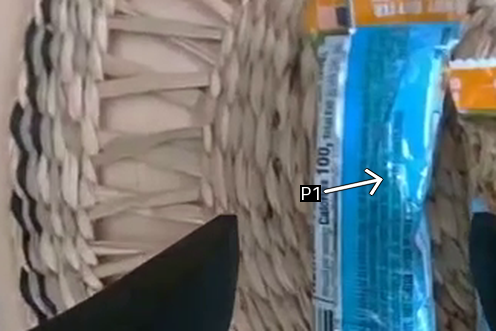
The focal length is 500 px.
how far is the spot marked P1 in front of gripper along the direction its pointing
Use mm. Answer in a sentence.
Along the gripper's pointing direction, the spot marked P1 lies ahead of the fingertips by 10mm.
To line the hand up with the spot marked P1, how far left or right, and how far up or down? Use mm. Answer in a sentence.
Lining up the fingers on the spot marked P1 means moving them 6mm to the right and 7mm up.
